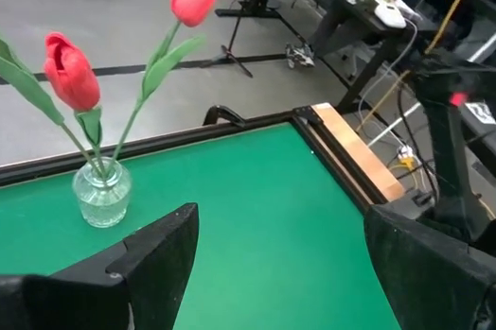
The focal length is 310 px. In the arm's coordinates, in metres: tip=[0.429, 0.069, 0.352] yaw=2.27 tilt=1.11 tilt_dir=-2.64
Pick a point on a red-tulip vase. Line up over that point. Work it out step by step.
Red-tulip vase: at (101, 192)
Where the gripper would land: below the picture
Error right in the picture ≈ -0.099 m
Error up in the picture ≈ 0.173 m
Picture right, in the arm's axes = (cos(yaw), sin(yaw)) = (cos(2.27), sin(2.27)) = (-0.644, 0.765)
Picture up, in the arm's axes = (-sin(yaw), cos(yaw)) = (-0.765, -0.644)
Move = error right · picture right + error up · picture up = -0.099 · (-0.644, 0.765) + 0.173 · (-0.765, -0.644) = (-0.069, -0.187) m
Target = tip + move = (0.429, 0.069) + (-0.069, -0.187) = (0.360, -0.118) m
Length of the move = √((-0.069)² + (-0.187)²) = 0.199 m
Lined up before the move (within 0.02 m)? 0.199 ≥ 0.02, so no
